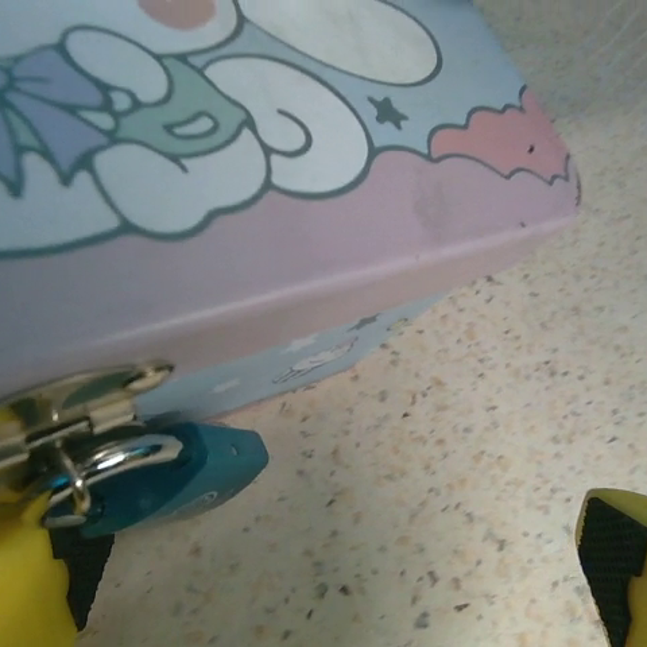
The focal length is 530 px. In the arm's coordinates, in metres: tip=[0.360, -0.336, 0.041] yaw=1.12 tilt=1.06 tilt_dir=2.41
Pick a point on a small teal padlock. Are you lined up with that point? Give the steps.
Small teal padlock: at (192, 475)
Where the gripper would land, going straight down: (282, 535)
Error right in the picture ≈ -0.029 m
Error up in the picture ≈ 0.002 m
Picture right, in the arm's axes = (cos(yaw), sin(yaw)) = (cos(1.12), sin(1.12)) = (0.436, 0.900)
Picture up, in the arm's axes = (-sin(yaw), cos(yaw)) = (-0.900, 0.436)
Move = error right * picture right + error up * picture up = -0.029 * (0.436, 0.900) + 0.002 * (-0.900, 0.436) = (-0.014, -0.025) m
Target = tip + move = (0.360, -0.336) + (-0.014, -0.025) = (0.346, -0.361) m
Distance to move = sqrt((-0.014)^2 + (-0.025)^2) = 0.029 m
Lined up (within 0.02 m)? 0.029 >= 0.02, so no
